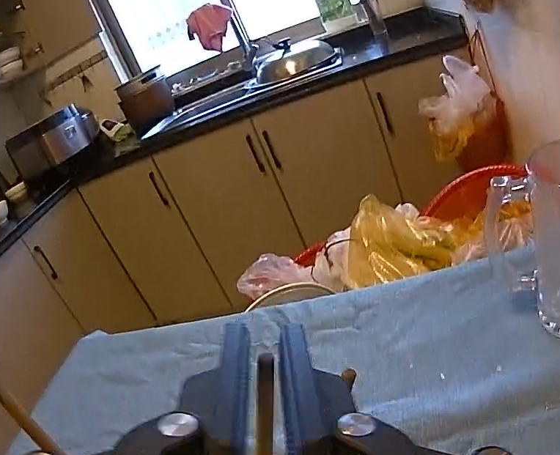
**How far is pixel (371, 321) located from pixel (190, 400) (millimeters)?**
Approximately 370 mm.

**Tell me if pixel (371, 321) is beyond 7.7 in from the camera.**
Yes.

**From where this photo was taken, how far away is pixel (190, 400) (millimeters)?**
Approximately 90 mm.

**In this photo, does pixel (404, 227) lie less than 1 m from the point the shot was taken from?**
Yes.

